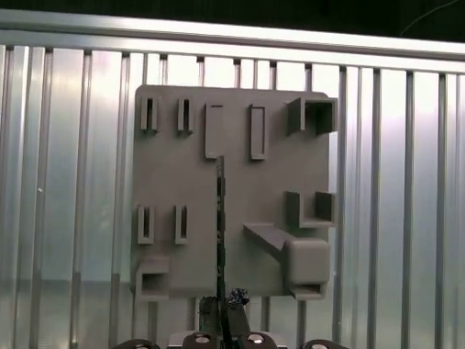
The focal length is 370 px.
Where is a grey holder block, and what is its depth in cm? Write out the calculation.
Position in the image: (305, 210)
Edge pixels: (284, 210), (335, 210)
Span in the image = 335 - 284 = 51 px
True span ~ 4.9 cm
Depth = focal length * true span / span in the image = 370 * 4.9 / 51 = 35.5 cm
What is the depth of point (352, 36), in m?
0.40
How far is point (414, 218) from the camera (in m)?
0.40
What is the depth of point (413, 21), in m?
1.26
